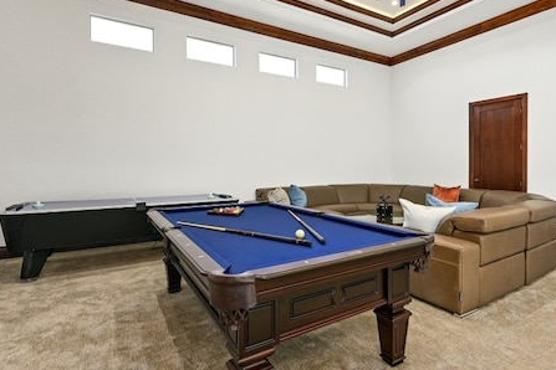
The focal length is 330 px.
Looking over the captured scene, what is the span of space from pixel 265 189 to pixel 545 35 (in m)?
5.15

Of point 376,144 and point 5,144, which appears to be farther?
point 376,144

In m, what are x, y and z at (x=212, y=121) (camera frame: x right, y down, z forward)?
(-1.04, -1.07, 5.68)

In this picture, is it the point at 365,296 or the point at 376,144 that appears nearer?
the point at 365,296

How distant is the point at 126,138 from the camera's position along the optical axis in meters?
5.10

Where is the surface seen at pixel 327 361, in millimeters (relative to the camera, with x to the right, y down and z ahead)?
(316, 1062, 2045)

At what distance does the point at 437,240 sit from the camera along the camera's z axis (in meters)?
2.58

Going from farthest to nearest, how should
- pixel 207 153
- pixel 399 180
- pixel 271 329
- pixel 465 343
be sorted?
pixel 399 180, pixel 207 153, pixel 465 343, pixel 271 329

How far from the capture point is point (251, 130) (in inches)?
237

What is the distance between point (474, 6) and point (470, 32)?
2.95ft

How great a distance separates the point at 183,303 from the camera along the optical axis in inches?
120

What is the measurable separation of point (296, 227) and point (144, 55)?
4.08m

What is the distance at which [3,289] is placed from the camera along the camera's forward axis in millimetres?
3571

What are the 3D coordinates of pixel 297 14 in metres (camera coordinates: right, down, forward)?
(0.36, -2.86, 5.44)

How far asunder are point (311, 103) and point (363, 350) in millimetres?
5231

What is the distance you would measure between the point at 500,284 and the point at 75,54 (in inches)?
223

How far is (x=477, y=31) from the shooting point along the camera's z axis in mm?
5467

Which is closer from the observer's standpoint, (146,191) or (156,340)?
(156,340)

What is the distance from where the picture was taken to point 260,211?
11.0 ft

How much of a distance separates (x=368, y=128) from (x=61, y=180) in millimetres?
5604

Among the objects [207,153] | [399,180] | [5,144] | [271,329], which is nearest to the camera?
[271,329]

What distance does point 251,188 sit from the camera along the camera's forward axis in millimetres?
6038

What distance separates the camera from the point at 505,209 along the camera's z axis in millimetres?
2739
